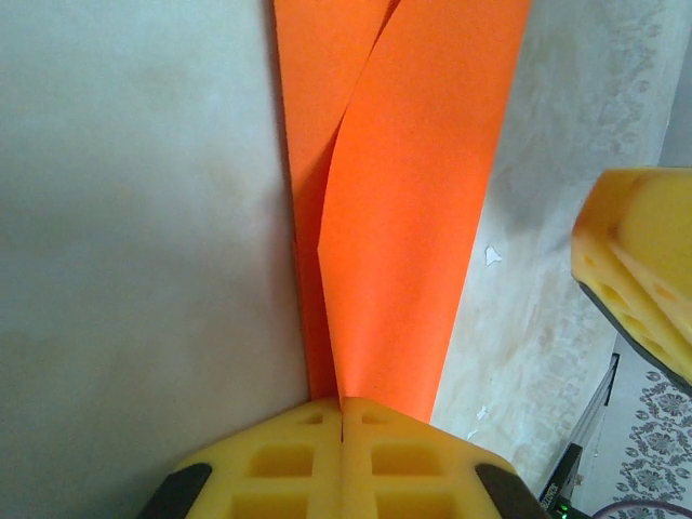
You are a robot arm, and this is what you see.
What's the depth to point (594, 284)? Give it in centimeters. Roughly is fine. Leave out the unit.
10

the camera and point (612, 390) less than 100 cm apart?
yes

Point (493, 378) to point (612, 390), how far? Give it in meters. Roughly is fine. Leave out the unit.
0.52

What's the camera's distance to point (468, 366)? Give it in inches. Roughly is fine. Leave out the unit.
6

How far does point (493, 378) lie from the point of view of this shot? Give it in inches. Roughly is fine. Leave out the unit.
7

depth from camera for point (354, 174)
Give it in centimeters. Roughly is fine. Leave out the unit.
8

